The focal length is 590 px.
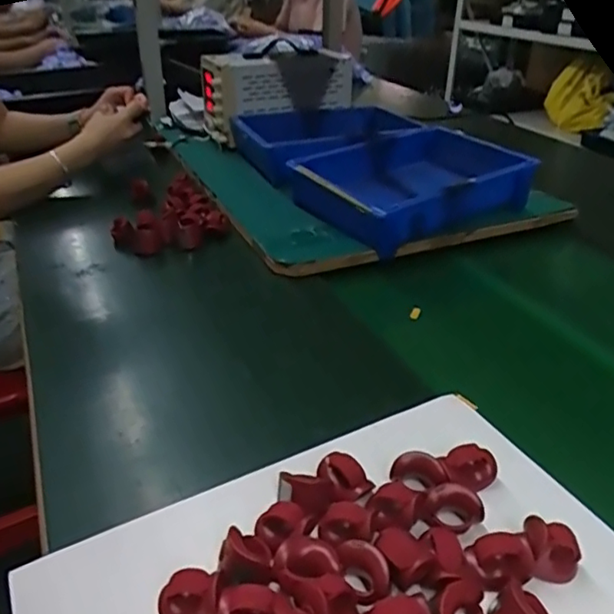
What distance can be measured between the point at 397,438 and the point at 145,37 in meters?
0.893

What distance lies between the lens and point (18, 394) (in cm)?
104.4

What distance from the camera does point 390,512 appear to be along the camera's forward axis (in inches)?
15.75

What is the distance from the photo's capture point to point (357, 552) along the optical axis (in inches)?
14.20

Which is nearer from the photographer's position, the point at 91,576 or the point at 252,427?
the point at 91,576

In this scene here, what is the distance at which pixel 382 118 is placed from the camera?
111.0cm

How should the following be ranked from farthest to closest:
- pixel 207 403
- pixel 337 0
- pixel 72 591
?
pixel 337 0 → pixel 207 403 → pixel 72 591

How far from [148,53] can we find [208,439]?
0.703 meters

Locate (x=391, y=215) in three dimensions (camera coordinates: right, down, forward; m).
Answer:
(0.099, -0.108, 0.699)

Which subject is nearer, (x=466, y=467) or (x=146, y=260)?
(x=466, y=467)

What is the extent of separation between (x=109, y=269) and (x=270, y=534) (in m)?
0.468

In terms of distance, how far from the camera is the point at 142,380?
820mm

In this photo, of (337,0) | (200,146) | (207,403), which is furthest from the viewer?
(337,0)

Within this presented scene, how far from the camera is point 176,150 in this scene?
1060 mm

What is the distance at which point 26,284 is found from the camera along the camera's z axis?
0.708 m

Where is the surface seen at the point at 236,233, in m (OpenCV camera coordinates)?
(-0.093, -0.096, 0.778)

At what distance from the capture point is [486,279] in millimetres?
820

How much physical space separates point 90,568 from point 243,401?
0.483 m

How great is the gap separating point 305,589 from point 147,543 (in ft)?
0.483

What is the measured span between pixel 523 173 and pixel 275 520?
0.639 m

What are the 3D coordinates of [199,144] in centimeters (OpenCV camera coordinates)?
(-19.8, -30.1, 110.0)

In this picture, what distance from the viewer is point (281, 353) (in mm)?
834

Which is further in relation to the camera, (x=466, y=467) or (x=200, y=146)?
(x=200, y=146)
